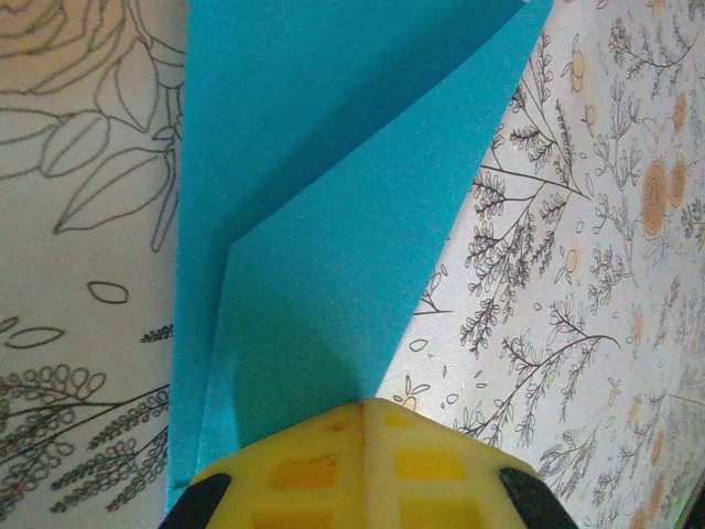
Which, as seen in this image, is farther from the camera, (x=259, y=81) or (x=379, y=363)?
(x=379, y=363)

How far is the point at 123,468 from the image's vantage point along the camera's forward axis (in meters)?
0.066

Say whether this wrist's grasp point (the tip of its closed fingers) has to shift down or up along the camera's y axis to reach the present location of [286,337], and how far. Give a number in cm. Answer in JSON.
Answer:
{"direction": "up", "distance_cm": 2.1}

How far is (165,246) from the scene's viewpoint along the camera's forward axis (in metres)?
0.066

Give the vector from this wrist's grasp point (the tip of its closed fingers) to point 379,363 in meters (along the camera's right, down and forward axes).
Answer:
(0.003, -0.012, 0.004)

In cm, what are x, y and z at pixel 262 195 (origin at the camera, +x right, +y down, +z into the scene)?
(-1.6, -1.2, 7.4)

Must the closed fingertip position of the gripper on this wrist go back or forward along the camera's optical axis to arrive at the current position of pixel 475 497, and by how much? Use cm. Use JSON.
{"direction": "back", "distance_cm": 3.6}

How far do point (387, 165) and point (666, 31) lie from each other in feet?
0.677

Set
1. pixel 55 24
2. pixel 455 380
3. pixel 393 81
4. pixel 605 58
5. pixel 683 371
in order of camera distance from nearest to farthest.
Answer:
pixel 55 24
pixel 393 81
pixel 455 380
pixel 605 58
pixel 683 371

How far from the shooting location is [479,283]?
0.404 feet

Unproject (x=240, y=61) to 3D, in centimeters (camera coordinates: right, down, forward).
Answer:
(-1.9, -3.3, 6.9)

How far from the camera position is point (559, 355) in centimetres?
16.2

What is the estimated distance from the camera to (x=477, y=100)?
10.8cm

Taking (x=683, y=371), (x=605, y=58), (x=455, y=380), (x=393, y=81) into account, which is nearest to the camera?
(x=393, y=81)

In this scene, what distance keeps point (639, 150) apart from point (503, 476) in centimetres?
19.4

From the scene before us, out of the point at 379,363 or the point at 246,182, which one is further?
the point at 379,363

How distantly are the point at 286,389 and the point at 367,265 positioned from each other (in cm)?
3.0

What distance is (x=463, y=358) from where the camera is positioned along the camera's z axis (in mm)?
121

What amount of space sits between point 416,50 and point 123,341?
81mm

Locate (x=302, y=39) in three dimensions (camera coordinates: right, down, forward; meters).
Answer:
(-0.009, -0.040, 0.075)

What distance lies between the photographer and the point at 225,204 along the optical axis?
70 millimetres

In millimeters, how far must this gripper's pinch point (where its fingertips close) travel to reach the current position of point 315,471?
30

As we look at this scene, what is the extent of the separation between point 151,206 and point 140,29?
0.025 m

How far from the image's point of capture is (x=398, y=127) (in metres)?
0.091

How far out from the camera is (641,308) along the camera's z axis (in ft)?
0.731

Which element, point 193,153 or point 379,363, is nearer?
point 193,153

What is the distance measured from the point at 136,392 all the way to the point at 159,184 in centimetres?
3.2
